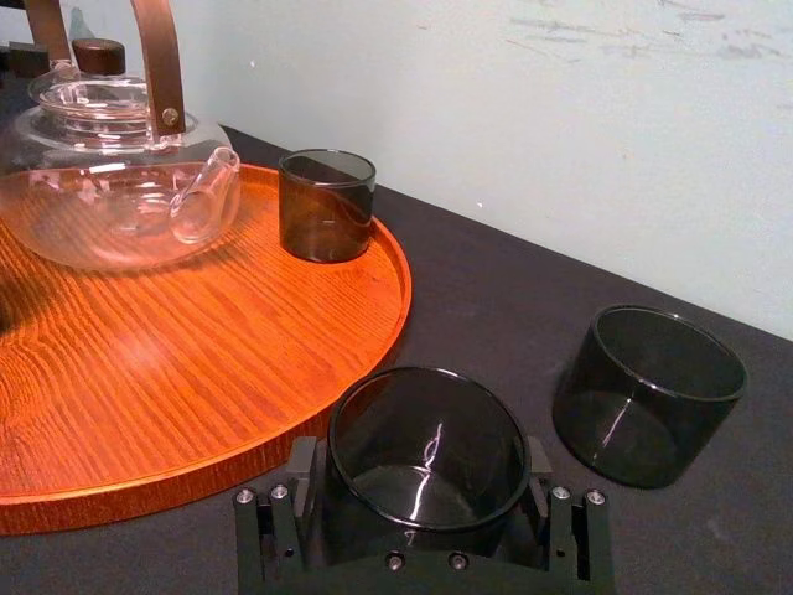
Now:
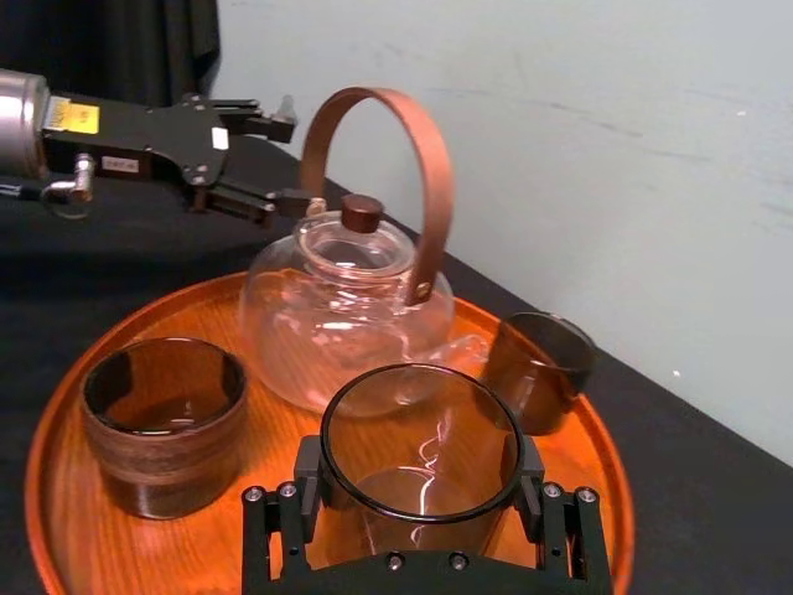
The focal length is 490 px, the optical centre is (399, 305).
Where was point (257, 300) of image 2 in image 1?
[4, 164]
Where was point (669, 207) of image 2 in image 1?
[441, 43]
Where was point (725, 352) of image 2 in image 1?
[509, 171]
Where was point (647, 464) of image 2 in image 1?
[444, 271]
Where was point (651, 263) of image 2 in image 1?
[437, 103]
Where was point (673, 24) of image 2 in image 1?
out of view
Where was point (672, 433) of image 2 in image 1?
[471, 248]
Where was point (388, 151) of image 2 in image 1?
[189, 49]
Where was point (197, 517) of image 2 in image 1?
out of view
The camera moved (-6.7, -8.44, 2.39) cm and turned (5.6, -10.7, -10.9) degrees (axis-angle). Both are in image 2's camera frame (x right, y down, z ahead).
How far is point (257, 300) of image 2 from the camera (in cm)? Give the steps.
In image 1: (4, 164)
Lens distortion: small
With the camera's turn undone = (4, 164) rotated by (-5.6, 10.7, 10.9) degrees = (168, 173)
Disparity in y = 173 - 300 = -127 px
Pixels from centre = 173 - 305 = -132 px
Depth = (focal length · move down - pixels from centre · move ahead) / disparity = (490 · (-8.44) - (-132) · 2.39) / (-127) = (-4135.6 - (-315.48)) / (-127) = -3820.12 / (-127) = 30.1 cm
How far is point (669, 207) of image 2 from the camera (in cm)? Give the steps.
In image 1: (441, 43)
Lens distortion: small
With the camera's turn undone = (441, 43) rotated by (-5.6, 10.7, 10.9) degrees = (576, 113)
Disparity in y = 113 - 207 = -94 px
Pixels from centre = 113 - 305 = -192 px
Depth = (focal length · move down - pixels from centre · move ahead) / disparity = (490 · (-8.44) - (-192) · 2.39) / (-94) = (-4135.6 - (-458.88)) / (-94) = -3676.72 / (-94) = 39.1 cm
